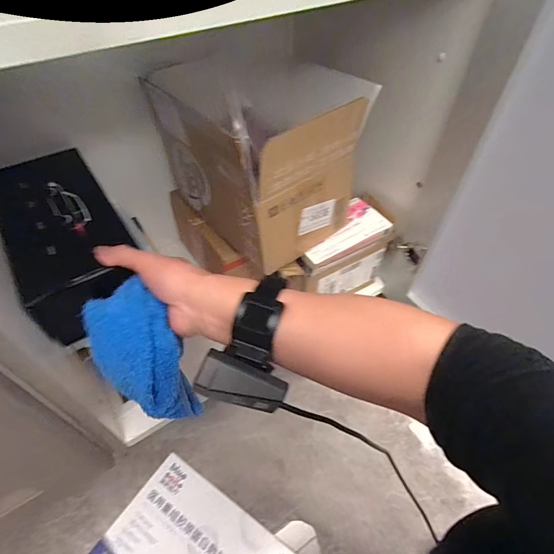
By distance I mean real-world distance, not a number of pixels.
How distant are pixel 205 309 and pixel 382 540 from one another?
479 mm

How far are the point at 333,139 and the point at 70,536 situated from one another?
65.4 cm

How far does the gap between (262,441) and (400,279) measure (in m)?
0.36

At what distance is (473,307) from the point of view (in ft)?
1.57

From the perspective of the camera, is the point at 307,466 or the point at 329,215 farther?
the point at 307,466

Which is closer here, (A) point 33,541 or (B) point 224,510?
(B) point 224,510

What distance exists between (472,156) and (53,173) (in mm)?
494

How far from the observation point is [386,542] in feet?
1.72

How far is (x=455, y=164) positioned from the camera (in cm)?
40.7

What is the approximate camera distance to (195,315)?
0.985 ft

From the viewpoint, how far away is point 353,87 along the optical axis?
410mm

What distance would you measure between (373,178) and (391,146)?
0.06 meters

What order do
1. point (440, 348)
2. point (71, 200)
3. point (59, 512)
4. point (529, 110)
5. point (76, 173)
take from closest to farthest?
point (440, 348) < point (529, 110) < point (71, 200) < point (76, 173) < point (59, 512)

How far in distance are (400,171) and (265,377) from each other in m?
0.35

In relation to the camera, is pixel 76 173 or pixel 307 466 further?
pixel 307 466

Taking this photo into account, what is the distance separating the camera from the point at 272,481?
57.6cm

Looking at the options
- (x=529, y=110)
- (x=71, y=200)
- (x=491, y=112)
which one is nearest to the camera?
(x=529, y=110)

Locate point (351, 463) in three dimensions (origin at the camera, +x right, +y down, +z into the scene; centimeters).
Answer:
(12.2, 30.6, 58.6)

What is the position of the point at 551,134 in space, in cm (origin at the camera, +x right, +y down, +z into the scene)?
(23.5, -12.2, 30.6)

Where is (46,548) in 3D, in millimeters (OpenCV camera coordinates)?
(-329, 387, 510)

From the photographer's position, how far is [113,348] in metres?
0.30

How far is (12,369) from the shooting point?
279 mm

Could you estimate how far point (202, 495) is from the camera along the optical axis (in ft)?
1.14
